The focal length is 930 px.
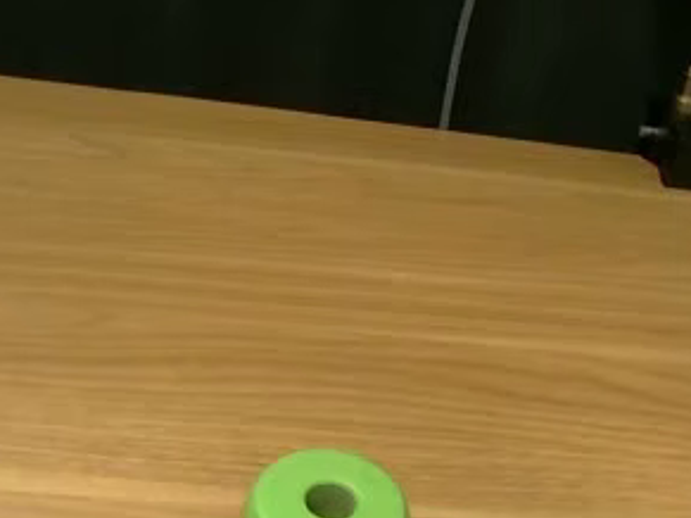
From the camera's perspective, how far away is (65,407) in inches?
13.23

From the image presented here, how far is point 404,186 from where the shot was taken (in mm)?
539

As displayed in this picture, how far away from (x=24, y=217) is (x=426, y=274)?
0.640ft

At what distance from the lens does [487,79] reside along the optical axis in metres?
0.670

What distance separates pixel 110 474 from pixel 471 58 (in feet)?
1.457

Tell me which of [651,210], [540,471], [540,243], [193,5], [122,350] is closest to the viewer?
[540,471]

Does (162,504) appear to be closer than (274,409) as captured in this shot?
Yes

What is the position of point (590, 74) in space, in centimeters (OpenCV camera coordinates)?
(17.6, -13.2, 67.3)

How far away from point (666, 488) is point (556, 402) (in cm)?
5.7

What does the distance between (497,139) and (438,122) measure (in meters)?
0.070

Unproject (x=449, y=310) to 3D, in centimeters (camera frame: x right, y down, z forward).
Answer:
(4.8, 2.4, 42.9)

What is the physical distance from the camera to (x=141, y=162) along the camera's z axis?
0.516 m

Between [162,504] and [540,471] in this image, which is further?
[540,471]

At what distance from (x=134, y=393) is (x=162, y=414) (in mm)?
16

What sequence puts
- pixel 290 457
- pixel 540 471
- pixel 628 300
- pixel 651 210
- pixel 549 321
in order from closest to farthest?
pixel 290 457, pixel 540 471, pixel 549 321, pixel 628 300, pixel 651 210

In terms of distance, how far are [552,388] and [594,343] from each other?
0.152 feet

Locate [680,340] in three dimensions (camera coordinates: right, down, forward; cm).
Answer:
(15.8, 3.9, 43.5)

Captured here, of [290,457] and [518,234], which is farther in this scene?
[518,234]

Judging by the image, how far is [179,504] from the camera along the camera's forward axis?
303 millimetres

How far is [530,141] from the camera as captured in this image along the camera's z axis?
633 mm

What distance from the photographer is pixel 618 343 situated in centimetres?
42.5

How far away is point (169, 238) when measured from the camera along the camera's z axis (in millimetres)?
450

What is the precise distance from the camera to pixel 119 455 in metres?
0.319
